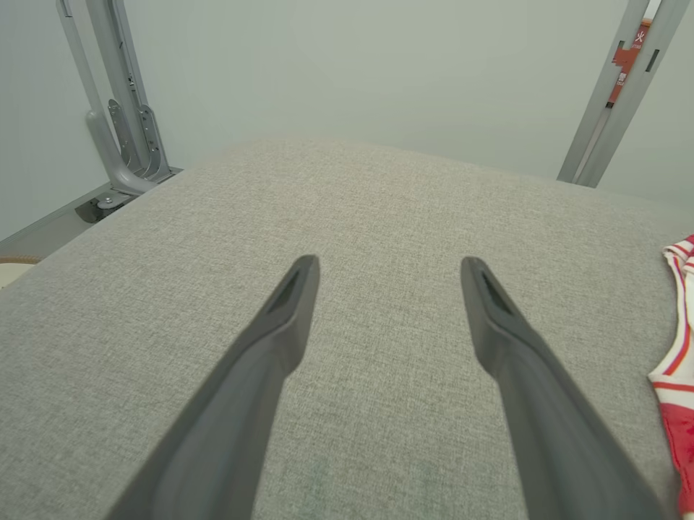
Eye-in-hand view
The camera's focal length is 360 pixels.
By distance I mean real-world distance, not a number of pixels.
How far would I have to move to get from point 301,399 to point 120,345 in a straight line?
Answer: About 11.1 cm.
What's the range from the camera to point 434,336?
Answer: About 21.0 cm.
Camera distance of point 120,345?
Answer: About 21.1 cm.
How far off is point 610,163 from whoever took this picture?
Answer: About 62.4 cm.
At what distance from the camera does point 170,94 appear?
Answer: About 84.9 cm.
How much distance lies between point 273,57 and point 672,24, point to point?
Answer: About 70.7 cm.
